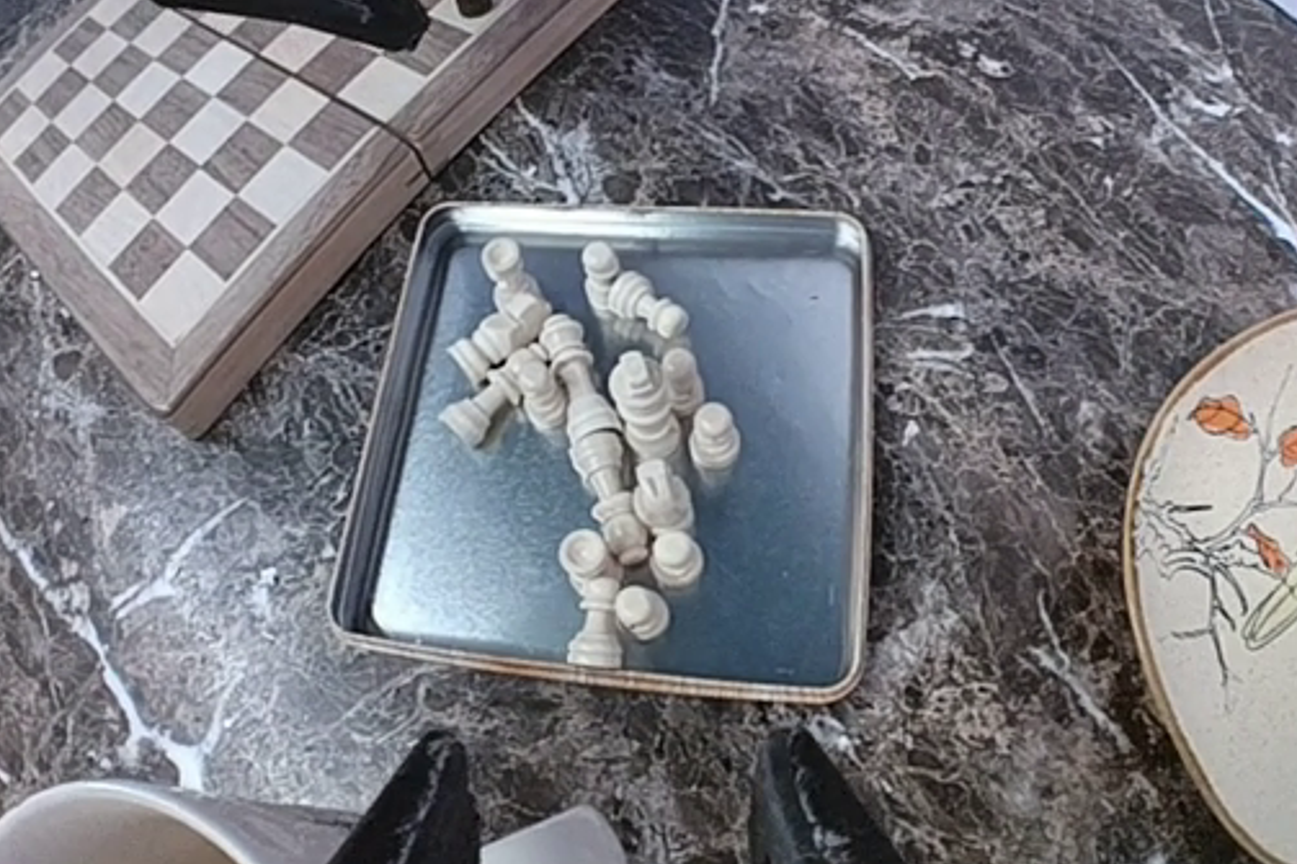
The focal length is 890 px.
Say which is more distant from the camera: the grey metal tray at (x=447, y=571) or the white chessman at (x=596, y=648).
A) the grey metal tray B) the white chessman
A
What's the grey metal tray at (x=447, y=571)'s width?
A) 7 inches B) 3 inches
A
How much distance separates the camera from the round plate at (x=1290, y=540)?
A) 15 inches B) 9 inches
B
